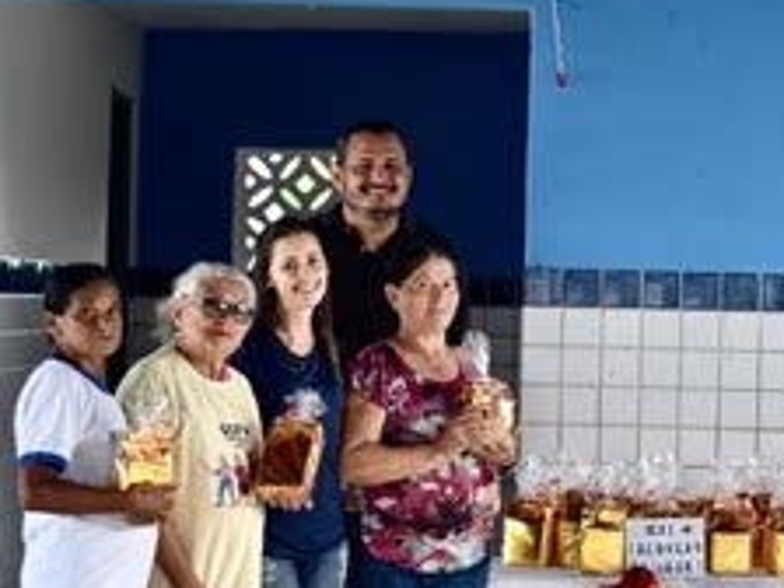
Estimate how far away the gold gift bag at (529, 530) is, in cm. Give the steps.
Edge pixels: (528, 501), (528, 567)
Actual size ~ 15.7 cm
Apparent size = 567 - 501 = 66 px
Focal length ~ 2750 px
Distance from the camera = focal length * actual size / apparent size = 2750 * 15.7 / 66 = 654.2 cm
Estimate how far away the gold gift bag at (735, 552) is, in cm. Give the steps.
Edge pixels: (708, 552), (756, 552)
Actual size ~ 11.4 cm
Apparent size = 756 - 708 = 48 px
Distance from the camera = focal length * actual size / apparent size = 2750 * 11.4 / 48 = 653.1 cm
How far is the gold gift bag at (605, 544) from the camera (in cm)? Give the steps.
Edge pixels: (602, 507), (602, 574)
Actual size ~ 15.8 cm
Apparent size = 574 - 507 = 67 px
Distance from the camera = focal length * actual size / apparent size = 2750 * 15.8 / 67 = 648.5 cm
